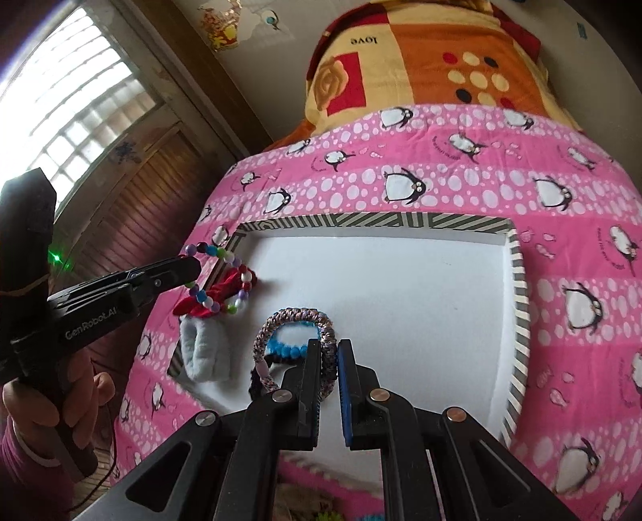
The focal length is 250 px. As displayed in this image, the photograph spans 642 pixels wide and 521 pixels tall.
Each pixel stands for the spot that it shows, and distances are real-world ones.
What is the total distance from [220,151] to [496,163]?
0.703m

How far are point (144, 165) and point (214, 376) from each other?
533 millimetres

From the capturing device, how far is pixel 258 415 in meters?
0.063

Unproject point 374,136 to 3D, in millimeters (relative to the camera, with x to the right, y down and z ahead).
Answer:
(77, -225, 321)

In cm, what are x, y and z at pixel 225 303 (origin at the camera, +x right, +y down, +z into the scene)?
(-10.9, 2.1, 26.2)

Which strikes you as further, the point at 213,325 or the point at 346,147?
the point at 346,147

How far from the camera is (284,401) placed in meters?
0.071

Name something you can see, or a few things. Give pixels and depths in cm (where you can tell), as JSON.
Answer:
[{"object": "braided cord bracelet", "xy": [297, 316]}, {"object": "bead bracelet", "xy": [225, 280]}, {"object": "pink penguin-print blanket", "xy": [441, 180], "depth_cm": 25.2}]

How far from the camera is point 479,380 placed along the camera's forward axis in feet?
0.499

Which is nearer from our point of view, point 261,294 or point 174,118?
point 261,294

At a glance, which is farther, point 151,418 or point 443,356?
point 151,418

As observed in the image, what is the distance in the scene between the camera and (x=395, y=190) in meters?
0.277

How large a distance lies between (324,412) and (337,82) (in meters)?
0.525

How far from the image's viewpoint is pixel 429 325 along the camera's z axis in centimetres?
19.2

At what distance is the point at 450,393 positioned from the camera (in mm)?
158

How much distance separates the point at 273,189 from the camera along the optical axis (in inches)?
15.35

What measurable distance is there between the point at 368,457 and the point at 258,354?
12.0cm

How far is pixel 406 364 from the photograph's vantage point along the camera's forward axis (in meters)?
0.184
